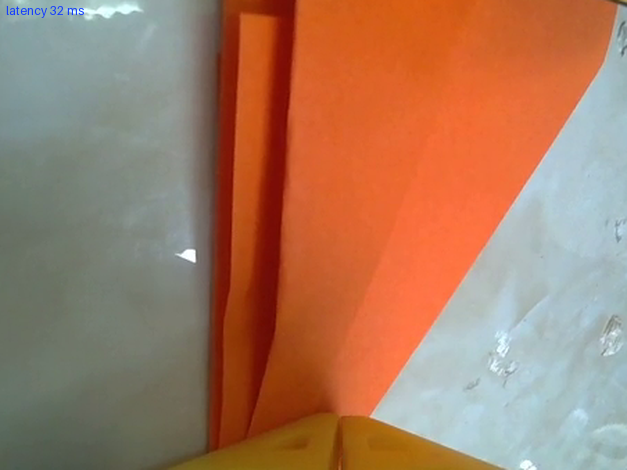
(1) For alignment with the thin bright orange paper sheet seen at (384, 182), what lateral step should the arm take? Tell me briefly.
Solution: That's 0.7 cm right.
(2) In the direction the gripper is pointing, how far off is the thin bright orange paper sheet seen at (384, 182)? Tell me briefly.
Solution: Close to 1.1 cm.
